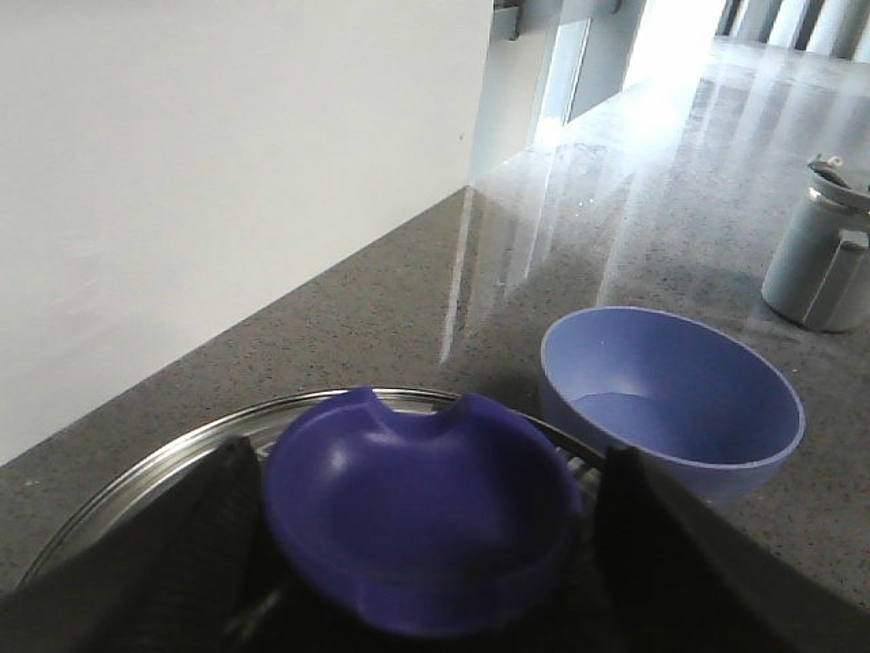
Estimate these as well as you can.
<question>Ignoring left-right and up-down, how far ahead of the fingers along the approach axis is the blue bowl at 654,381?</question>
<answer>305 mm in the pointing direction.</answer>
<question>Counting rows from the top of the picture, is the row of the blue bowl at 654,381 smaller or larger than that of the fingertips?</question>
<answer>The row number is smaller for the blue bowl at 654,381.</answer>
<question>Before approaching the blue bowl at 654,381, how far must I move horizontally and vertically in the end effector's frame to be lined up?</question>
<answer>Move 152 mm to the right and 138 mm down.</answer>
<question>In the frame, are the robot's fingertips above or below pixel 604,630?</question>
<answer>In the frame, the robot's fingertips are above pixel 604,630.</answer>
